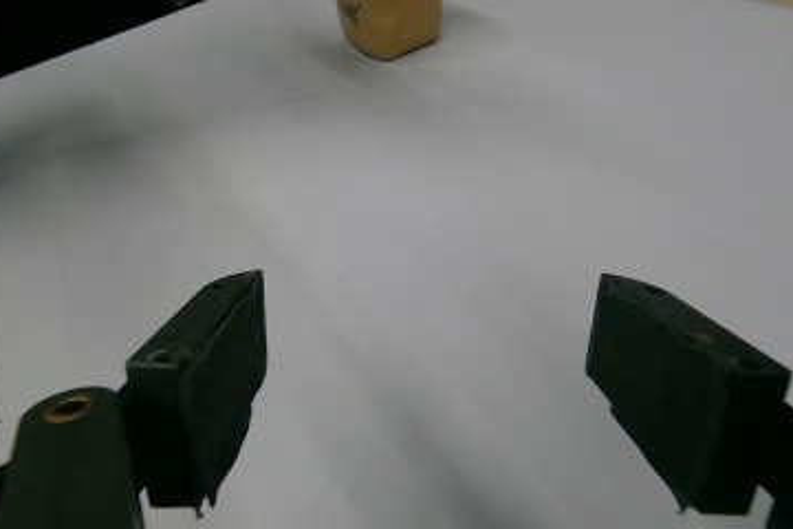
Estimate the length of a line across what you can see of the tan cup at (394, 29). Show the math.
Physical size ≈ 7.1 cm
Endpoints: (344, 29), (439, 29)
Size in pixels = 439 - 344 = 95 px
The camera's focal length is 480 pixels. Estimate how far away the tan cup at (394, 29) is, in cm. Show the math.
Depth = focal length * physical size / size in pixels = 480 * 7.1 / 95 = 35.9 cm
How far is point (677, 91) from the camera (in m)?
0.273
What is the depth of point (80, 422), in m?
0.061
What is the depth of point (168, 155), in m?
0.325
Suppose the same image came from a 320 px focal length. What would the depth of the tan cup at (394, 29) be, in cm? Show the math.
Depth = focal length * physical size / size in pixels = 320 * 7.1 / 95 = 23.9 cm
